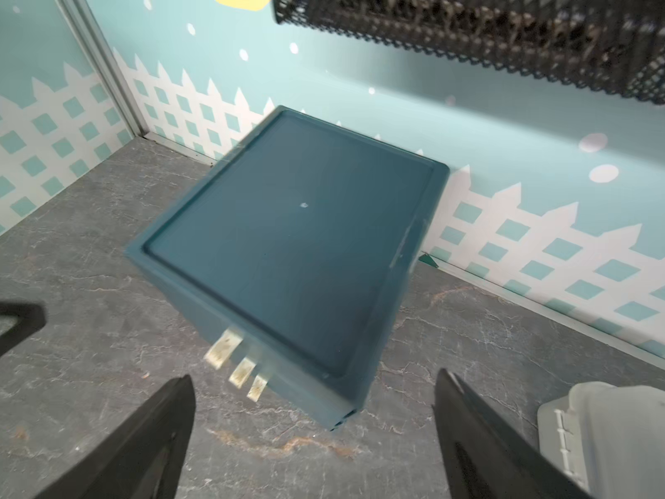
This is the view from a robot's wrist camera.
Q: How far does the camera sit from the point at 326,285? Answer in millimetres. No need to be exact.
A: Approx. 190 mm.
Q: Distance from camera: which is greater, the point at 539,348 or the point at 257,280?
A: The point at 539,348.
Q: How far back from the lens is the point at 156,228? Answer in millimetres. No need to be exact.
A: Approx. 199 mm.
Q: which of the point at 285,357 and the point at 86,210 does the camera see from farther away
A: The point at 86,210.
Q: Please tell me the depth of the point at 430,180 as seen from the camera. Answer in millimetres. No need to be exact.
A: Approx. 249 mm.
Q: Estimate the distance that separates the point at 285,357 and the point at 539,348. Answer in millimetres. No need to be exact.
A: Approx. 408 mm.
